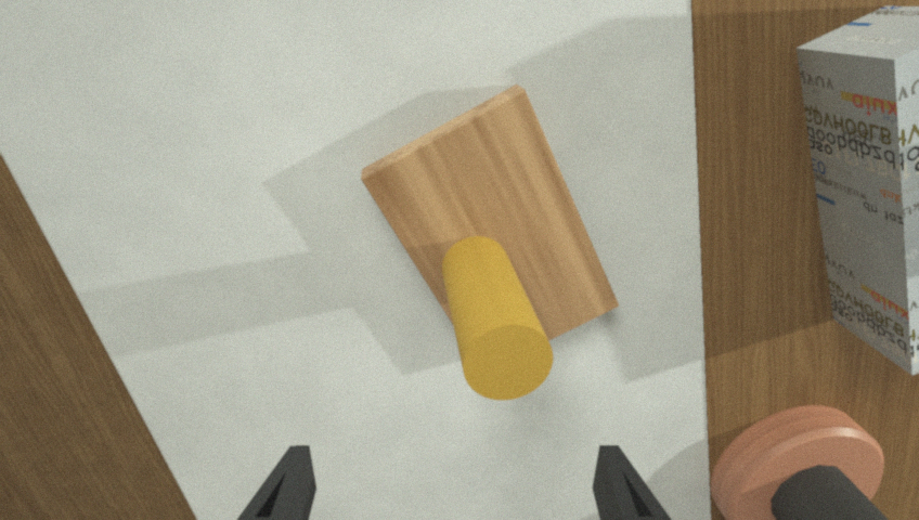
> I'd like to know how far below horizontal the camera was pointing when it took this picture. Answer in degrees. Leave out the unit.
63
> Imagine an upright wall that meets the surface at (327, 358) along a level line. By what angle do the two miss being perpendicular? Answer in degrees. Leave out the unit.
0
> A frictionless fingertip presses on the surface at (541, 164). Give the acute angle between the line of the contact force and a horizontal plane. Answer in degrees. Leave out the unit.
90
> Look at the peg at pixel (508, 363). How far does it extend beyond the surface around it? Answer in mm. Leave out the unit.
65
